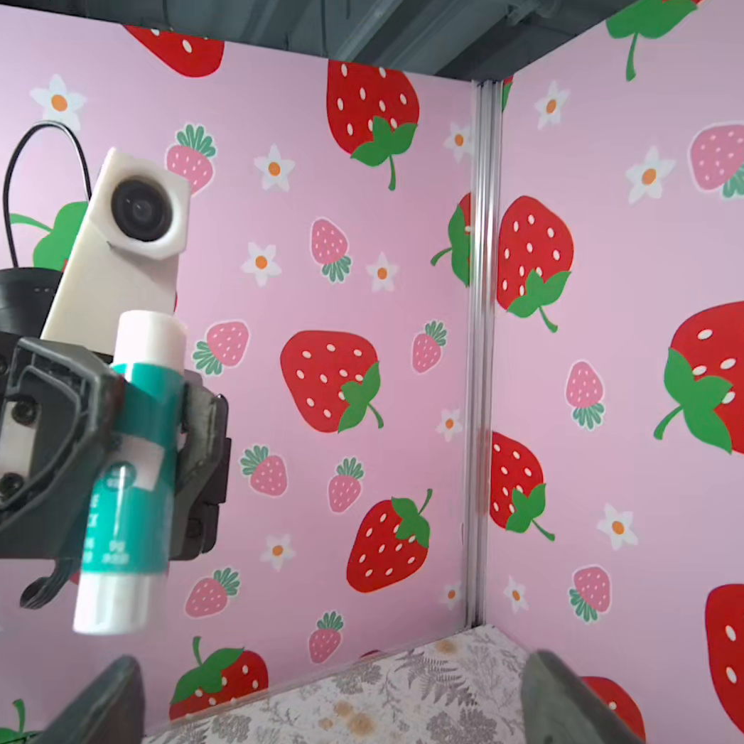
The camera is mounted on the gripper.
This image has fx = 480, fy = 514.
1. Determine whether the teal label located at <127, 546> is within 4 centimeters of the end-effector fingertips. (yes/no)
No.
